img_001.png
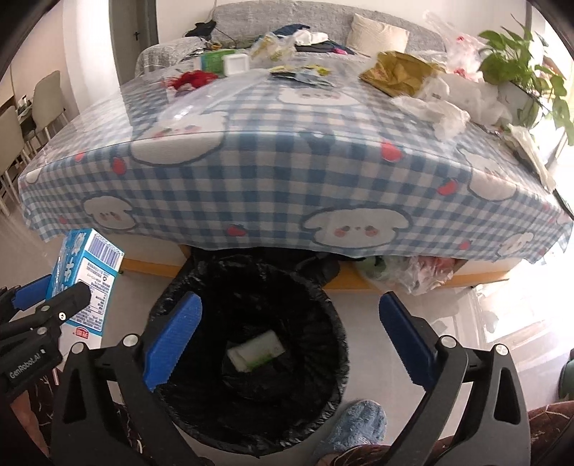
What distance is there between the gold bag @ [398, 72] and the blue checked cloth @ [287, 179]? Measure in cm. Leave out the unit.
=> 32.2
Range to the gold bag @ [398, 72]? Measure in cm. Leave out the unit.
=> 28.3
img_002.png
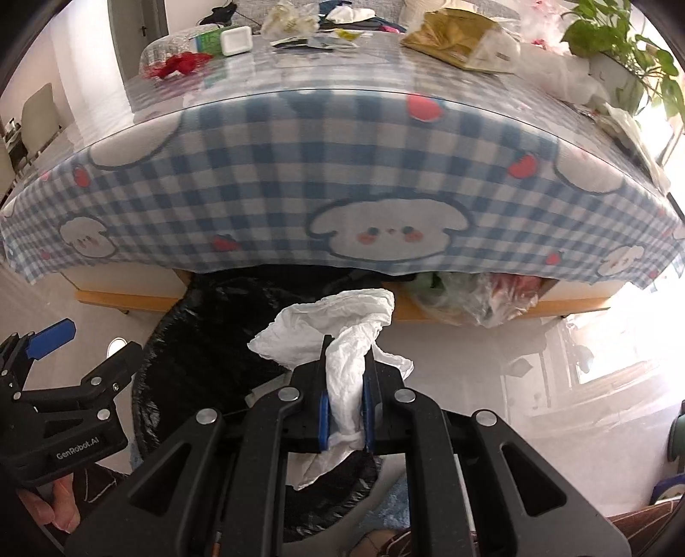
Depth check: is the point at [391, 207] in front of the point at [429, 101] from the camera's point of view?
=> no
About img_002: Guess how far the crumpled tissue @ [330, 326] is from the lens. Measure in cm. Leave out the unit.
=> 13.3
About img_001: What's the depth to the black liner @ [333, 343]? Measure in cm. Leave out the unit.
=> 26.6
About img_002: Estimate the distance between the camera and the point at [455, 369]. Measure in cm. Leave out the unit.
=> 50.4
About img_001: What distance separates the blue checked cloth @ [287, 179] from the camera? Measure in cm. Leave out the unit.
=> 19.2
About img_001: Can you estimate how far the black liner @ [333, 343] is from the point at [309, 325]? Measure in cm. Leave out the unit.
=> 6.9
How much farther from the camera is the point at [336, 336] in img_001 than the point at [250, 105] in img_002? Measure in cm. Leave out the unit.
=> 14.8
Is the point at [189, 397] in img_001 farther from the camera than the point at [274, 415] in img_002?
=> yes
